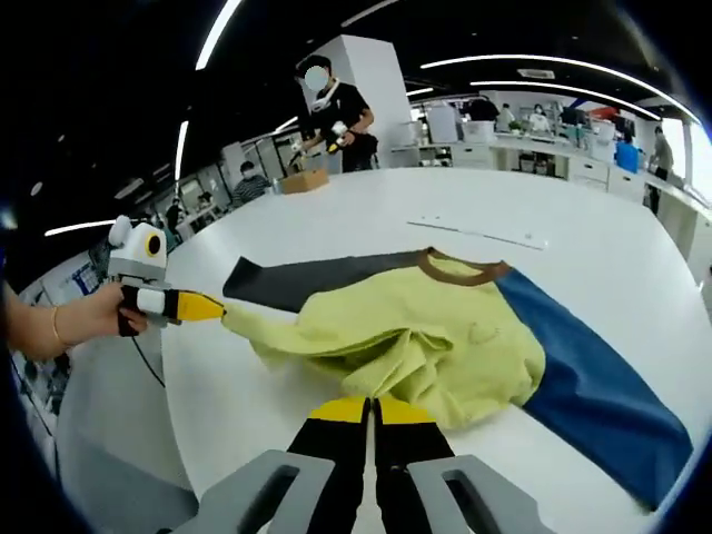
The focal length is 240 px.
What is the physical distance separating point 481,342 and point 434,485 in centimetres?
17.4

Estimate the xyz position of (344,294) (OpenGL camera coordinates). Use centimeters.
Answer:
(-3.3, -0.9, -32.9)

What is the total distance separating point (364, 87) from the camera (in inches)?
80.12

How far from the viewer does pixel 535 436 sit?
4.94 inches

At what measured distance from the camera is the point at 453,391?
0.564ft

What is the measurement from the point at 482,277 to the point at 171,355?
21.03 inches

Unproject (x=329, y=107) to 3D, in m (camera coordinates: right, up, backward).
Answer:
(-0.240, 1.144, -1.162)

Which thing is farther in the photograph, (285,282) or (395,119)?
(395,119)

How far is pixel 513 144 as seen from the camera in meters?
1.75

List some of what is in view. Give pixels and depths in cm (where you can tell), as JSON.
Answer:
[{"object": "garment", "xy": [434, 339]}, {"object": "brown ribbed collar", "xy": [462, 267], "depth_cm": 31.3}, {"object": "thin pale strip", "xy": [478, 231], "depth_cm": 39.7}, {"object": "white table", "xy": [334, 205], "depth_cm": 75.8}]

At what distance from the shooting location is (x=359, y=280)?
353mm

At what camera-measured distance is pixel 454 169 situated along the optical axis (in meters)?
0.88

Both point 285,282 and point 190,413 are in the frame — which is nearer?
point 190,413

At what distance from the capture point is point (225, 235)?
0.92 m

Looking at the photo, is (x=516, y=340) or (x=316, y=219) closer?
(x=516, y=340)

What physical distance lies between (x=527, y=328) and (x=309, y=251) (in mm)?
426

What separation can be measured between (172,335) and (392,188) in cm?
78.0

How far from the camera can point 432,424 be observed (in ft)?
0.25
